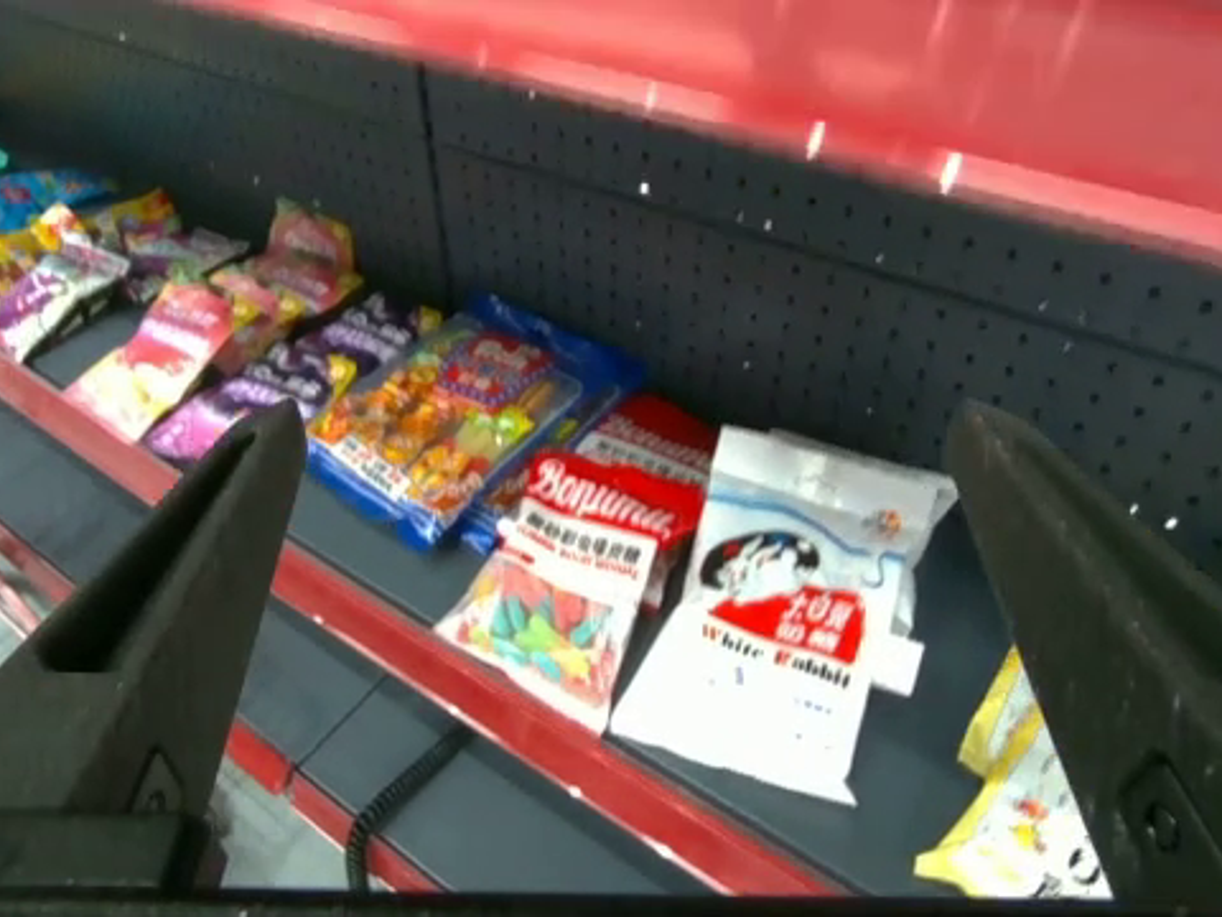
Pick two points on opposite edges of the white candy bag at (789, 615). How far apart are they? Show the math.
Real size ≈ 21.7 cm
Opposite edges: (738, 769), (843, 453)
Size in pixels = sqrt((843 - 738)^2 + (769 - 453)^2) = 333 px
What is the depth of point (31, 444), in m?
1.24
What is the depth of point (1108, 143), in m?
0.16
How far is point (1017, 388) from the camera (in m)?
0.54
